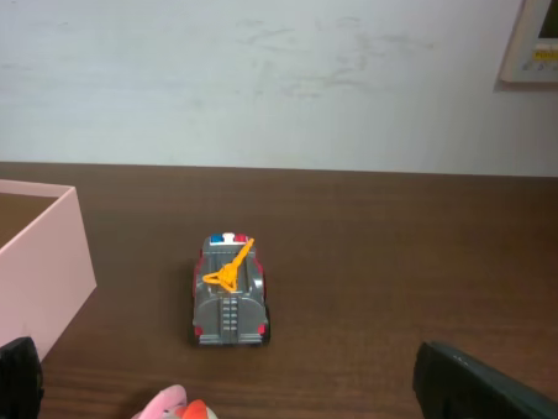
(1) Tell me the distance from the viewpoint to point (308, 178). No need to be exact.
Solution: Around 60 cm
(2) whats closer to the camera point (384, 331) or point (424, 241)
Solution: Point (384, 331)
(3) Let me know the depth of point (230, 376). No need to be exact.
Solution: Around 29 cm
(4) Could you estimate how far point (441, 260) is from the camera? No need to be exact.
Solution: Around 44 cm
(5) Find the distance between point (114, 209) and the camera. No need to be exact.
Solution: Around 48 cm
